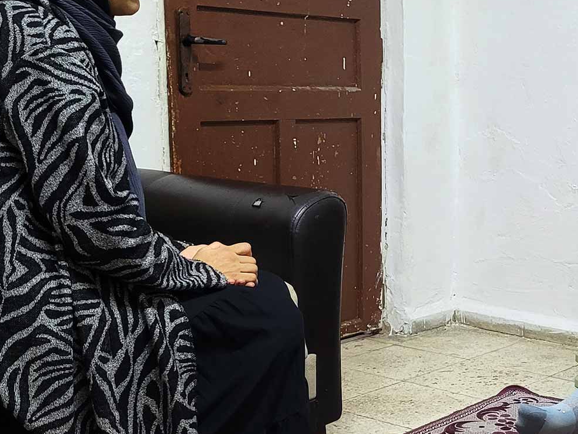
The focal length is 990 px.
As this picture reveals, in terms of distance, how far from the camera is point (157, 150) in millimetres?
2787

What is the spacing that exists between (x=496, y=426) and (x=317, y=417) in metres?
0.52

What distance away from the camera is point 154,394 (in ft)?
5.06

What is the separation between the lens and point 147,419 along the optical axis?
153 centimetres

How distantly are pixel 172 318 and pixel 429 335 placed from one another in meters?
1.95

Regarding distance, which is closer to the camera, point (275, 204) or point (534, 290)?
point (275, 204)

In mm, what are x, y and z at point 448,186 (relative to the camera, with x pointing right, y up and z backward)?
(572, 109, -3490)

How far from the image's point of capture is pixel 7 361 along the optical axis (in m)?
1.48

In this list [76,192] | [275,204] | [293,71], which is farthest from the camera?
[293,71]

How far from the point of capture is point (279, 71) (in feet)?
10.1

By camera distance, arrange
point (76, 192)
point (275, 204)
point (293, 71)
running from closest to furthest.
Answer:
point (76, 192)
point (275, 204)
point (293, 71)

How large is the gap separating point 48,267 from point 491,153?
2.16 m

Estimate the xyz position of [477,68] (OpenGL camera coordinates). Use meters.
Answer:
(0.66, 0.52, -3.39)

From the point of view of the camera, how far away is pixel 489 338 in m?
3.31

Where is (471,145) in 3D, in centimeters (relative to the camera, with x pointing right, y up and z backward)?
(65, 25, -344)

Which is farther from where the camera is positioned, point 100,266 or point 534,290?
point 534,290

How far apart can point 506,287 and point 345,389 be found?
3.01 feet

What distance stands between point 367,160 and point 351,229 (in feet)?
0.79

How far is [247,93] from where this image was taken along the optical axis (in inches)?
117

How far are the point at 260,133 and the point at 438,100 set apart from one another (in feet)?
2.42

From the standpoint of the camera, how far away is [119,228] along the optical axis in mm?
1505

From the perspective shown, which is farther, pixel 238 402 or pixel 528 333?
pixel 528 333

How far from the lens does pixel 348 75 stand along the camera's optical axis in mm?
3282
